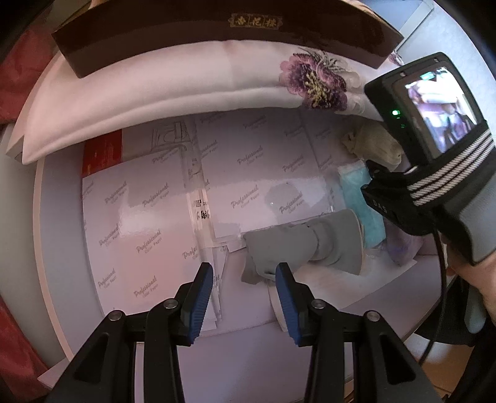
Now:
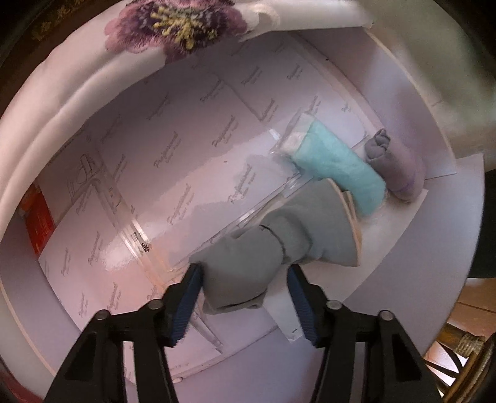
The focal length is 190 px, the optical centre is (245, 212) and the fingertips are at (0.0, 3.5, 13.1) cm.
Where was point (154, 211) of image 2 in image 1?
[224, 192]
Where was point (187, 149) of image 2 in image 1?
[265, 162]
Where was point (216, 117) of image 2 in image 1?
[291, 150]
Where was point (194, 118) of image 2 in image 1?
[277, 144]
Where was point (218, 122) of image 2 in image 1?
[291, 155]
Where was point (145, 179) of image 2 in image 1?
[227, 167]
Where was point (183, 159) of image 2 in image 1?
[260, 167]
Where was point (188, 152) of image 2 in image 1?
[265, 164]
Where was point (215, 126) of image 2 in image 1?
[288, 156]
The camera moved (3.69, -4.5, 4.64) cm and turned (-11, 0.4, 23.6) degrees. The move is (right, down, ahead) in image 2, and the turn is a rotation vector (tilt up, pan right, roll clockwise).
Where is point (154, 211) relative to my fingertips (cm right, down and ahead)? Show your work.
Match in image 1: (224, 192)
Lens distortion: too large to triangulate
Depth ≈ 14.2 cm
Right of the camera ≈ -7.3 cm
Down from the camera ≈ 0.0 cm
From the fingertips = (right, down, depth) - fingertips = (-7.3, 0.0, 14.2) - (0.0, 3.5, 13.1) = (-7.3, -3.5, 1.1) cm
Between the fingers? no
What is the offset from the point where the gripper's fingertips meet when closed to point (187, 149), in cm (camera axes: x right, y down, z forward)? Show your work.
Match in image 1: (265, 162)
Lens distortion: too large to triangulate
Depth ≈ 14.6 cm
Right of the camera ≈ -4.8 cm
Down from the camera ≈ -5.2 cm
From the fingertips = (right, down, depth) - fingertips = (-4.8, -5.2, 14.6) - (0.0, 3.5, 13.1) = (-4.8, -8.7, 1.5) cm
Between the fingers? no
